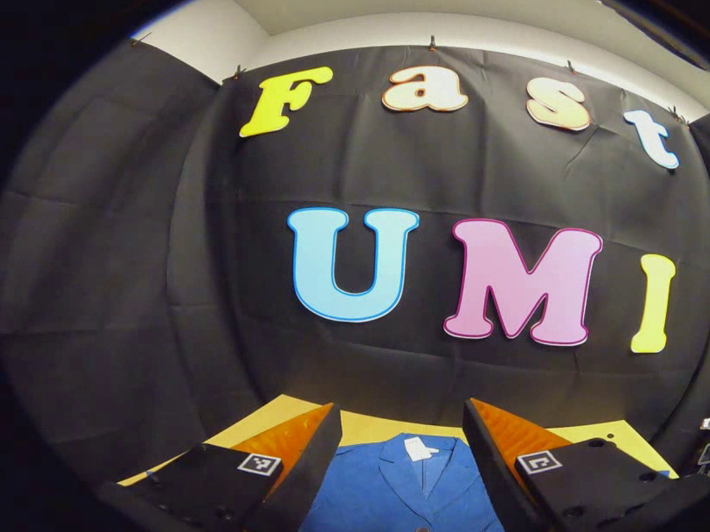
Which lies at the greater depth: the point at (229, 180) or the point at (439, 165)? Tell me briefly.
The point at (229, 180) is further away.
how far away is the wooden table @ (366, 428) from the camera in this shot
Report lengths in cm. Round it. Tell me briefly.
It's roughly 62 cm from the lens.
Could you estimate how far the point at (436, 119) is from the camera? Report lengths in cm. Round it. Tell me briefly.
Around 60 cm.
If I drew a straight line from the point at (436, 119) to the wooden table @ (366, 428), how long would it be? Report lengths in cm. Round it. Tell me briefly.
About 95 cm apart.
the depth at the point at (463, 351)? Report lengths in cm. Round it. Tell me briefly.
Somewhere near 60 cm.
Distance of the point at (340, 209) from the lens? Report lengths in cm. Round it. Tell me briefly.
Somewhere near 69 cm.
